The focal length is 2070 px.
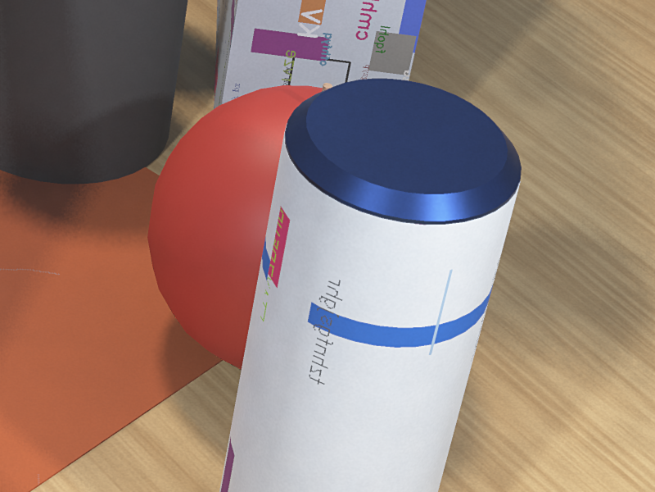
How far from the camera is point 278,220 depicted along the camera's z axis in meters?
0.46

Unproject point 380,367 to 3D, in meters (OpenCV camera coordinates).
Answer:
(0.012, 0.027, 0.460)

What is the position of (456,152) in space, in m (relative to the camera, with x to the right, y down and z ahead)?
(0.028, -0.020, 0.452)

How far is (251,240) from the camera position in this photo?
54.1 cm

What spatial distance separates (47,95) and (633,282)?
193mm

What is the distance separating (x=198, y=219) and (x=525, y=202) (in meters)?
0.17

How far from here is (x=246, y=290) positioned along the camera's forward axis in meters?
0.54

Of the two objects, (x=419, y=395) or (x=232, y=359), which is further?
(x=232, y=359)

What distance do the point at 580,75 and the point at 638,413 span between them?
0.19 meters

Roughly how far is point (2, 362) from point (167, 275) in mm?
55

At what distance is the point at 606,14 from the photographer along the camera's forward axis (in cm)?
79.6

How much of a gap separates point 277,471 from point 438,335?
0.182ft

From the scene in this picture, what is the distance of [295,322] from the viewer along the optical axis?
462mm

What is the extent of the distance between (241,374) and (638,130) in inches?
11.04

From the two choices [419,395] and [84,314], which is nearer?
[419,395]

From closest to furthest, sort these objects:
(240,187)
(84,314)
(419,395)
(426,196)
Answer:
(426,196) → (419,395) → (240,187) → (84,314)

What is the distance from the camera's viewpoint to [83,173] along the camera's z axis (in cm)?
64.7

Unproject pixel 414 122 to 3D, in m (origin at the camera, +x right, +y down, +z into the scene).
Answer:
(0.019, -0.027, 0.459)

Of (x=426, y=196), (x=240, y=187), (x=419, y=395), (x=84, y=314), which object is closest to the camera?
(x=426, y=196)

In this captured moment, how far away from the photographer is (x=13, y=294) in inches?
23.64

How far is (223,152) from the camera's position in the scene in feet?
1.81

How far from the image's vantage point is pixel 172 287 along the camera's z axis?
56.1cm
